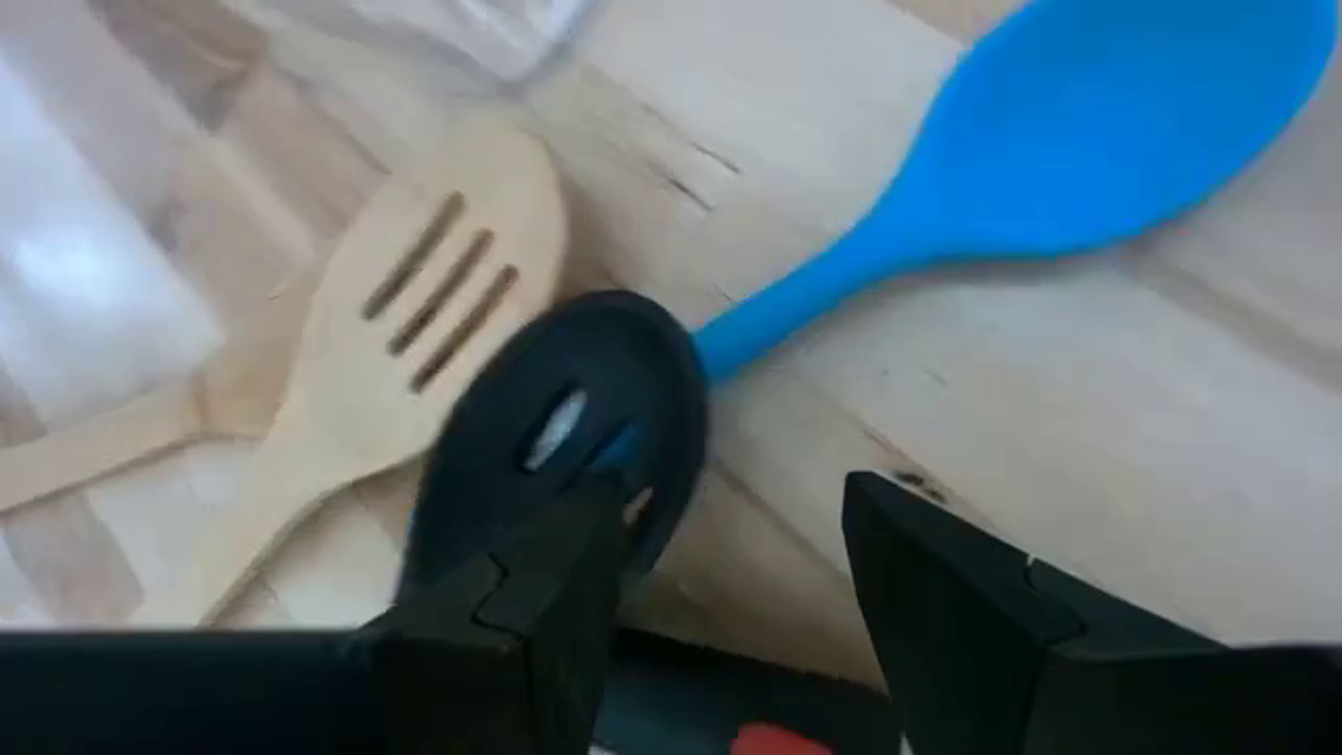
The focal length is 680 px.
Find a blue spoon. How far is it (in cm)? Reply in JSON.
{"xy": [1116, 101], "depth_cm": 10.8}
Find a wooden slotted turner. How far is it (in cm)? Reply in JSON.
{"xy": [441, 282], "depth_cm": 16.1}
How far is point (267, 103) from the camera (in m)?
0.213
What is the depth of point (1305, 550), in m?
0.107
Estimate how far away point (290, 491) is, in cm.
18.5
